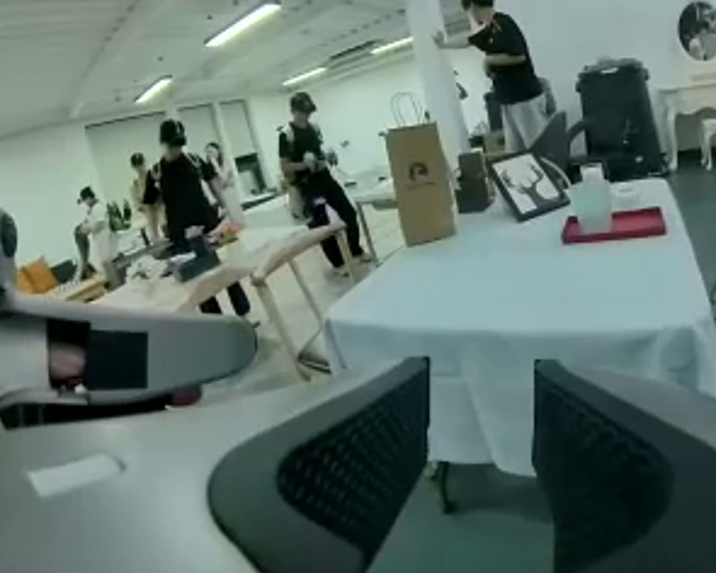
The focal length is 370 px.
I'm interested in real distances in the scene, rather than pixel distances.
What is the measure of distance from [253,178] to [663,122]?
5.449 metres

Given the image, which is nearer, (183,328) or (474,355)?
(183,328)

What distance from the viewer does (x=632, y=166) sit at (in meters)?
2.011

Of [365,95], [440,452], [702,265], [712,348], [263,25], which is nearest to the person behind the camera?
[712,348]

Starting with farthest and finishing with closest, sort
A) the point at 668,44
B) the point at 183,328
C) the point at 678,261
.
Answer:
the point at 668,44 → the point at 678,261 → the point at 183,328

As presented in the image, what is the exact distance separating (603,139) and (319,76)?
14.342ft

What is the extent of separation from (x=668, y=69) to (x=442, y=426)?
10.909ft

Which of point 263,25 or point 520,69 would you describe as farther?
point 263,25

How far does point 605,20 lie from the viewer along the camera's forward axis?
6.740 ft

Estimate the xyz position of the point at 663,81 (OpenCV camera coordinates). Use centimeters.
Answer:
(246.4, -163.3, 198.2)

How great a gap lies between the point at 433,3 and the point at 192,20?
2.508m

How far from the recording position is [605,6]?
6.544 ft

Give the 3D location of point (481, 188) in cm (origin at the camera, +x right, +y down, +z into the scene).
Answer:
(32.6, -26.0, 92.8)

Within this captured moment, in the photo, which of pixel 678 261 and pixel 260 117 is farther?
pixel 260 117

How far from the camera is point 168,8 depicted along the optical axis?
280.6 cm

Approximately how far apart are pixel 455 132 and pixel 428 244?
2395 millimetres

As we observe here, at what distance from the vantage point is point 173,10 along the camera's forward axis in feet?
9.437

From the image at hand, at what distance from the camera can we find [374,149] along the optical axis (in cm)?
494.1

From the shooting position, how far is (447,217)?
832mm

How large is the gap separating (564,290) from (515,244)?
222 millimetres

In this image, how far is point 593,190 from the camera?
54.6 centimetres

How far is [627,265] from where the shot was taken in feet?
1.506

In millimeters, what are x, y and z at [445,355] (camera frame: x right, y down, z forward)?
(125, 106, 551)
